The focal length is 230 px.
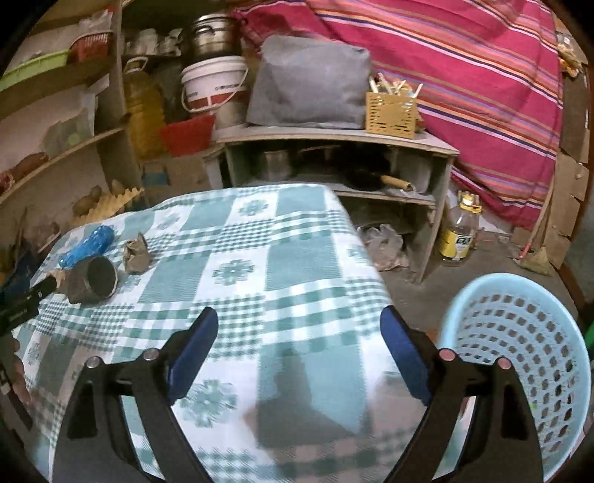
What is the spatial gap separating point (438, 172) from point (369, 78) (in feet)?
1.23

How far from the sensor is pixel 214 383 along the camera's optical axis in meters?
0.15

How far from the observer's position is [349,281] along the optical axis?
226 millimetres

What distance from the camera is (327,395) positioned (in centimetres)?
13.7

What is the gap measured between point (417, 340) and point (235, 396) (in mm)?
136

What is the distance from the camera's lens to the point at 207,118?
0.67 m

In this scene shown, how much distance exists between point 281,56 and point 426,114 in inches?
24.71

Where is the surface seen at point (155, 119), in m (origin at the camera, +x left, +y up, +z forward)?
(0.616, 0.539, 0.740)

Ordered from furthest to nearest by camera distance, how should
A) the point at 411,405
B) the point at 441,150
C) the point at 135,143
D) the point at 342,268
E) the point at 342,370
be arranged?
the point at 135,143 > the point at 441,150 > the point at 342,268 > the point at 342,370 > the point at 411,405

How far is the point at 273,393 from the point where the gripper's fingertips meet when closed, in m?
0.08

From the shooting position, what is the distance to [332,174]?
0.84 metres

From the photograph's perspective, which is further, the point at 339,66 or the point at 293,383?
the point at 339,66

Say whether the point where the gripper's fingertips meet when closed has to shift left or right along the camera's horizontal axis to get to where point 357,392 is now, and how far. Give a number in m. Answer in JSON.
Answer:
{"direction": "right", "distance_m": 0.042}

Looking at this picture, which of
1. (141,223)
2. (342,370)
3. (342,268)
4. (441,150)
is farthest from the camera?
(441,150)

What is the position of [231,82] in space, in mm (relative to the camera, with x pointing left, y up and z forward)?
(272, 659, 736)

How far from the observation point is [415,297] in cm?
79.7

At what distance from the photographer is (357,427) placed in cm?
11.2

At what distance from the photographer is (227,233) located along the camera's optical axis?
324 millimetres

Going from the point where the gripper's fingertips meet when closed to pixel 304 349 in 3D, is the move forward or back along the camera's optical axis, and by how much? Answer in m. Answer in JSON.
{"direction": "forward", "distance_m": 0.042}

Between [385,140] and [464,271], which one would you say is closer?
[385,140]

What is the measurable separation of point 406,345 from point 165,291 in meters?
0.25

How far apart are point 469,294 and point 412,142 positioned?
0.53 m

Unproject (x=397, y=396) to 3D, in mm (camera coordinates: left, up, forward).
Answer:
(-71, -109, 125)

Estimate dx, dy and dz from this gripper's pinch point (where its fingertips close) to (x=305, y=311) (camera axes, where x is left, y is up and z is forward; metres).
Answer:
(-0.006, -0.025, 0.073)

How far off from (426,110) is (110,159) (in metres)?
1.34

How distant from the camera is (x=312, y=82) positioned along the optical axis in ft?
1.96

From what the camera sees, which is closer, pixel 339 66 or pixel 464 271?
pixel 339 66
